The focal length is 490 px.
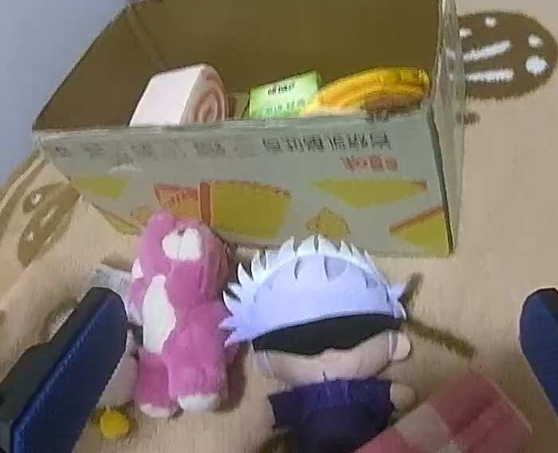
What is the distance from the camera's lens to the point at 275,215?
0.883ft

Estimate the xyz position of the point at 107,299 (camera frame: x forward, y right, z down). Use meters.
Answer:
(0.104, -0.038, 0.017)

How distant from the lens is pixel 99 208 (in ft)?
1.09

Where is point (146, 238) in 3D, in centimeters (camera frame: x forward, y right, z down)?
(28.2, -7.8, 0.8)

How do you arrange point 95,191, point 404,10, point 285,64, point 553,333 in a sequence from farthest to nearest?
point 285,64, point 95,191, point 404,10, point 553,333

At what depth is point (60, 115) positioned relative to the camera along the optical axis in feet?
0.99

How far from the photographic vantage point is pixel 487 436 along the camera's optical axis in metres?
0.18

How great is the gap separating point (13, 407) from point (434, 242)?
0.728 feet

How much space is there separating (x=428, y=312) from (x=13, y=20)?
1.23 meters

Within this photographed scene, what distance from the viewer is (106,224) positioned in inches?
14.65

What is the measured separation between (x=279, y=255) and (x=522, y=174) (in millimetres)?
154

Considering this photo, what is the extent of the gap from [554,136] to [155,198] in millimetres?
253

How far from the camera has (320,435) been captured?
205 mm

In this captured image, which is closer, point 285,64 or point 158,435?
point 158,435

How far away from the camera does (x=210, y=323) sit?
0.812 ft

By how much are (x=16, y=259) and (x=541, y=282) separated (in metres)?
0.41

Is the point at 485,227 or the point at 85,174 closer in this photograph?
the point at 485,227

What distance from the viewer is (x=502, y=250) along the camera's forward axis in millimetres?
248

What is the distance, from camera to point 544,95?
295mm

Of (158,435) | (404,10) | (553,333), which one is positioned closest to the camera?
(553,333)

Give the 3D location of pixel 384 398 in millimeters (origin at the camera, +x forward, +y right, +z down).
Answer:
(213, 46, 80)

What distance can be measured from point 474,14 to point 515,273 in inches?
9.80
